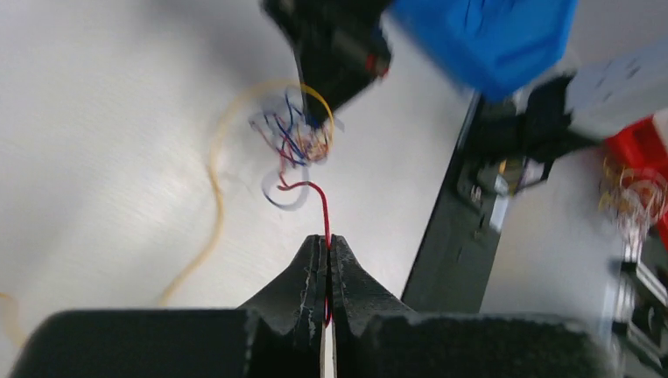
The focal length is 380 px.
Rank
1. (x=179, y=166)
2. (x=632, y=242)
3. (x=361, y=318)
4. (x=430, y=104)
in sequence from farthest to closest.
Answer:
1. (x=632, y=242)
2. (x=430, y=104)
3. (x=179, y=166)
4. (x=361, y=318)

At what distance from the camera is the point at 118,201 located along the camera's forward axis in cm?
29.7

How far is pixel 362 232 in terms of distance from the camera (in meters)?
0.417

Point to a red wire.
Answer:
[326, 217]

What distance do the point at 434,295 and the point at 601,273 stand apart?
448 millimetres

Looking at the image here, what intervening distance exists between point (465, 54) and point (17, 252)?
1.600 feet

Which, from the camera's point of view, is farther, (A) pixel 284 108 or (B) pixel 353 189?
(B) pixel 353 189

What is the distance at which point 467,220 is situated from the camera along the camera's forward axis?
511 millimetres

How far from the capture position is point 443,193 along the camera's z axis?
0.491 m

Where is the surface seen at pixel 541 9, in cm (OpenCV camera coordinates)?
(28.9, -25.0, 52.4)

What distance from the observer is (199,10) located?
34.6 centimetres

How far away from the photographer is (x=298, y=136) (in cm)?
38.3

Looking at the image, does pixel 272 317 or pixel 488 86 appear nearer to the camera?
pixel 272 317

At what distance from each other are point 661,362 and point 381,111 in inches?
31.96

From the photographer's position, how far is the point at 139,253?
301 mm

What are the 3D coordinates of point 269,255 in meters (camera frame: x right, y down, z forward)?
(-0.061, 0.063, 0.358)

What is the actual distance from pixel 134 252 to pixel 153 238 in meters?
0.018

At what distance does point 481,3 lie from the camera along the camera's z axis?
1.890ft
